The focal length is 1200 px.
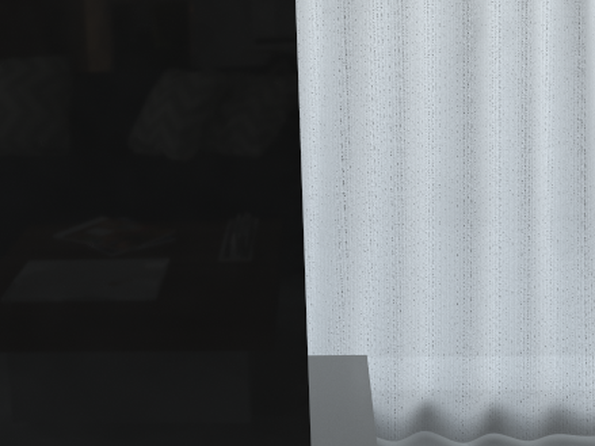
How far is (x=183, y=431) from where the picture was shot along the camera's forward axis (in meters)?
1.61

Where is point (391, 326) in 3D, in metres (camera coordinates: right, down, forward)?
(0.22, 0.25, 2.96)

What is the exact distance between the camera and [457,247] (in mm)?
2898

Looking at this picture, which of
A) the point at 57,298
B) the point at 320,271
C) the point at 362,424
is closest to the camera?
the point at 57,298

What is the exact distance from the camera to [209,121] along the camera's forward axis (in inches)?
58.7

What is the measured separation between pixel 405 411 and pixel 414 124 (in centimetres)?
72

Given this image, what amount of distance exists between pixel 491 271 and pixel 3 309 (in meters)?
1.63

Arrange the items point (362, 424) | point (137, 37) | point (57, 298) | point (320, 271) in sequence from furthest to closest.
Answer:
point (320, 271) → point (362, 424) → point (57, 298) → point (137, 37)

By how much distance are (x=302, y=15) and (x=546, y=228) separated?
770 mm

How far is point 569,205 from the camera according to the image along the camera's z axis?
2873 mm

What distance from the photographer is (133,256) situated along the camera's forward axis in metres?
1.54

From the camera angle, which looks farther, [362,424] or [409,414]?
[409,414]

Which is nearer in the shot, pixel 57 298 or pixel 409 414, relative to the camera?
pixel 57 298

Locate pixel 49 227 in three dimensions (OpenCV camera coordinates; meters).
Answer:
(-0.32, 0.01, 1.53)

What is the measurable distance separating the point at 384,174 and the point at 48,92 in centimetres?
149

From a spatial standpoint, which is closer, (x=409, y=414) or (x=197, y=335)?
(x=197, y=335)

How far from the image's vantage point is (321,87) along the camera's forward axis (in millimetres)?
2844

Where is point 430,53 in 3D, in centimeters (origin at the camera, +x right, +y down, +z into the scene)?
(31, -40, 283)

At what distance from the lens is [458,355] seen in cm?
297

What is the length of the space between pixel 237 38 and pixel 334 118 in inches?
53.9

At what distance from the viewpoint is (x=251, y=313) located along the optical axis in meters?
1.56

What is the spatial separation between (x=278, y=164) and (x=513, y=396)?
169cm

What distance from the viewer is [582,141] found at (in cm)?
280
